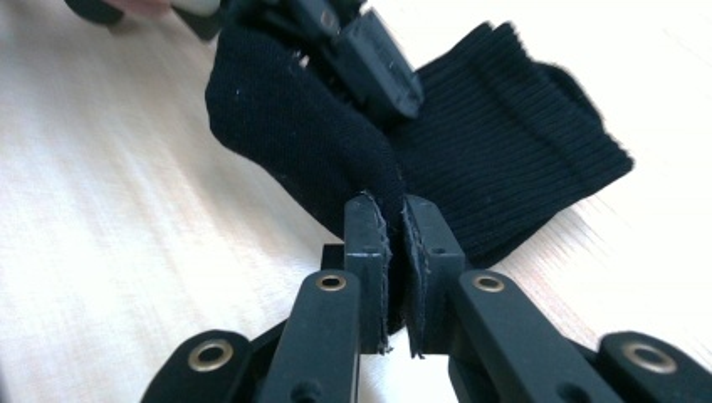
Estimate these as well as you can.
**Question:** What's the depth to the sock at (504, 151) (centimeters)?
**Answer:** 13.4 centimeters

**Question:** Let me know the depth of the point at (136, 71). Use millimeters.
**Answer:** 164 millimeters

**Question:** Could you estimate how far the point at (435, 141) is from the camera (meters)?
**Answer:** 0.139 meters

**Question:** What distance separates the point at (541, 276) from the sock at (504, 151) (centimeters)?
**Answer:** 4.9 centimeters

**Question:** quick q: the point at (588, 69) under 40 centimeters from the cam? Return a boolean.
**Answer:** True

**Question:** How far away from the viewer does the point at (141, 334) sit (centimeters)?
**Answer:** 11.3 centimeters

